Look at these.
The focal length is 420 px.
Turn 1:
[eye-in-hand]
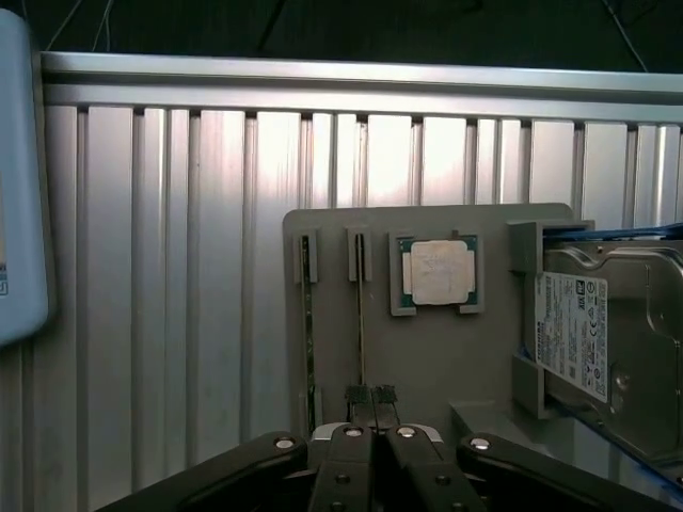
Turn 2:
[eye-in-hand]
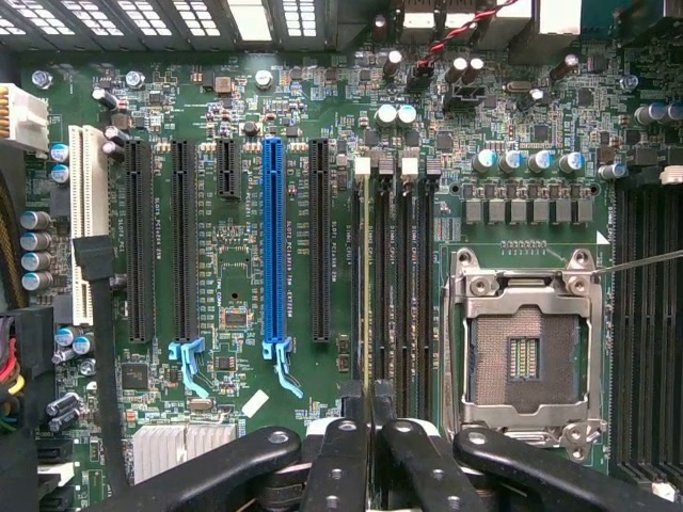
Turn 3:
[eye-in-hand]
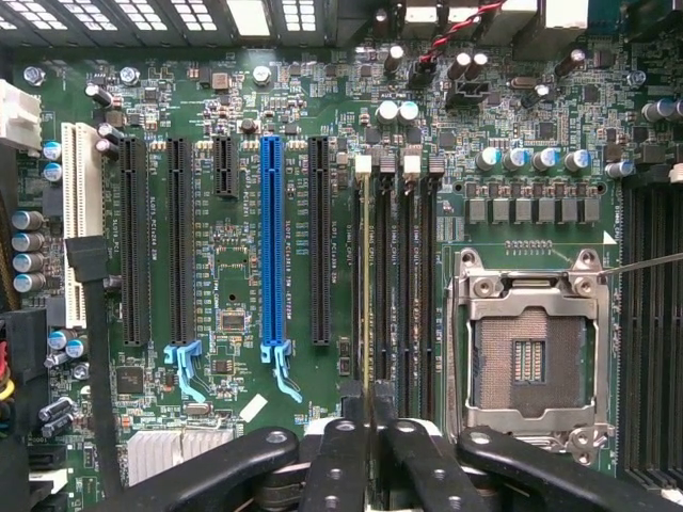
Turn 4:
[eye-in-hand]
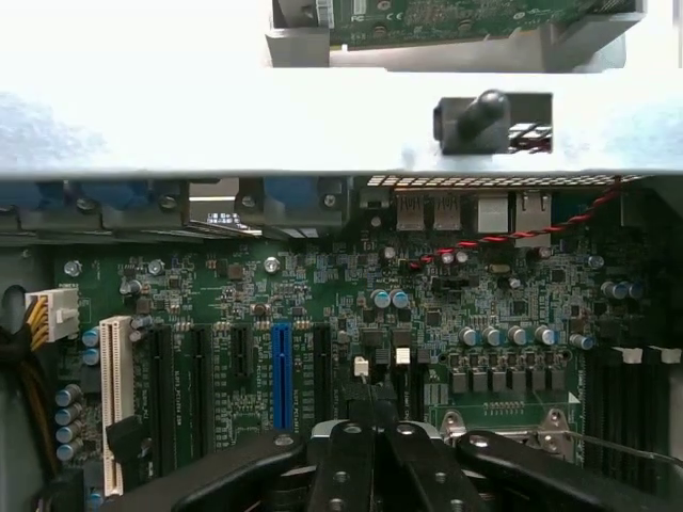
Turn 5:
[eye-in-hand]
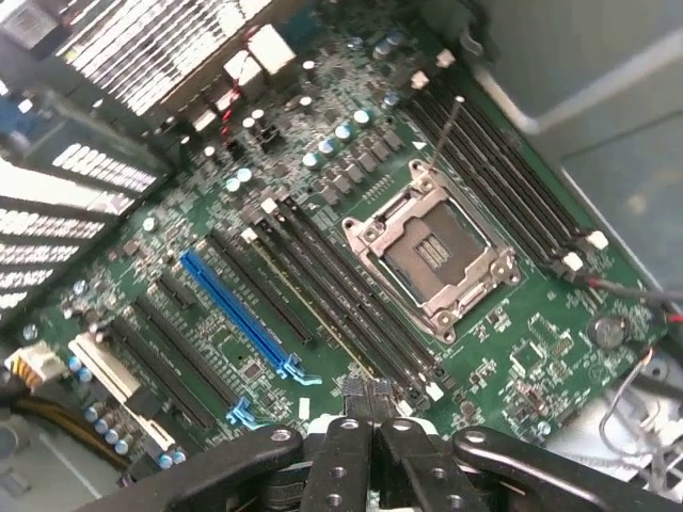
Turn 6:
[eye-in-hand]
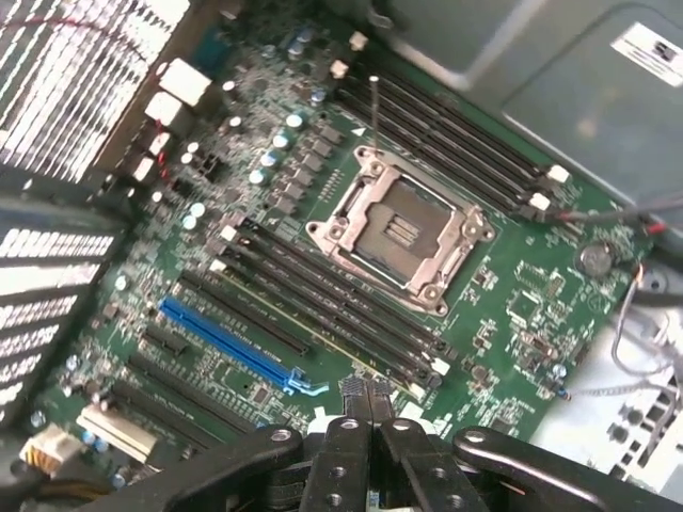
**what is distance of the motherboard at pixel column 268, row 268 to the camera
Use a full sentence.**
In camera coordinates, the motherboard at pixel column 268, row 268 has a depth of 26.5 cm.

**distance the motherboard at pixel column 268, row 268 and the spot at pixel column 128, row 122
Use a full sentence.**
As the crow flies, the motherboard at pixel column 268, row 268 to the spot at pixel column 128, row 122 is 11.5 cm.

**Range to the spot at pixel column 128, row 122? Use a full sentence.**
From the viewpoint of this photo, the spot at pixel column 128, row 122 is 23.3 cm away.

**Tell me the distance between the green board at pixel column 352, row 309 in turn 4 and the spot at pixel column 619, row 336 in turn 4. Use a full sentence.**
Measured in 3D, the distance from the green board at pixel column 352, row 309 in turn 4 to the spot at pixel column 619, row 336 in turn 4 is 14.6 cm.

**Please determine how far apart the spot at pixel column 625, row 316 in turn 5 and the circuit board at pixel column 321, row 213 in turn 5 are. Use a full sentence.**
The Euclidean distance from the spot at pixel column 625, row 316 in turn 5 to the circuit board at pixel column 321, row 213 in turn 5 measures 20.8 cm.

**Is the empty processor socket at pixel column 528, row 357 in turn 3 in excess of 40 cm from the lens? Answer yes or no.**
No.

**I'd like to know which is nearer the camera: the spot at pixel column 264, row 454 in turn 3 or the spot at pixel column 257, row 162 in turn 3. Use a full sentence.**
For the spot at pixel column 264, row 454 in turn 3 versus the spot at pixel column 257, row 162 in turn 3, closer to the camera is the spot at pixel column 264, row 454 in turn 3.

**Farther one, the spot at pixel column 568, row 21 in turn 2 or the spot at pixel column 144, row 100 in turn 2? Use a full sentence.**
Of the spot at pixel column 568, row 21 in turn 2 and the spot at pixel column 144, row 100 in turn 2, the one sitting further away is the spot at pixel column 144, row 100 in turn 2.

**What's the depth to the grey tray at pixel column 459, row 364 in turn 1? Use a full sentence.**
The range from the camera to the grey tray at pixel column 459, row 364 in turn 1 is 30.0 cm.

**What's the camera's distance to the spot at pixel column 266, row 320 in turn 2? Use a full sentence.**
As far as I can tell, the spot at pixel column 266, row 320 in turn 2 is 19.0 cm from the camera.

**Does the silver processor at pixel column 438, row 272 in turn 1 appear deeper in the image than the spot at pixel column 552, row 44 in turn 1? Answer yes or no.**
No.

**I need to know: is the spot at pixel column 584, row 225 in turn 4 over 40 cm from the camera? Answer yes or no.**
No.

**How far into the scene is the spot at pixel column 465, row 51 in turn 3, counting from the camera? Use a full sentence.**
The depth at the spot at pixel column 465, row 51 in turn 3 is 19.1 cm.

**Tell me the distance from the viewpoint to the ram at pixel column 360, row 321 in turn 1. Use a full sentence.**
From the lens, the ram at pixel column 360, row 321 in turn 1 is about 28.8 cm away.

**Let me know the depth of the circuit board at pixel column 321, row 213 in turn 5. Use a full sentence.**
The camera is separated from the circuit board at pixel column 321, row 213 in turn 5 by 26.7 cm.

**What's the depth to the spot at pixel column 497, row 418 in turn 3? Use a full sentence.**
The depth at the spot at pixel column 497, row 418 in turn 3 is 19.2 cm.

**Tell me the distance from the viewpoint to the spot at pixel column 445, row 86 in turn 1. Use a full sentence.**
From where the picture was taken, the spot at pixel column 445, row 86 in turn 1 is about 30.2 cm away.

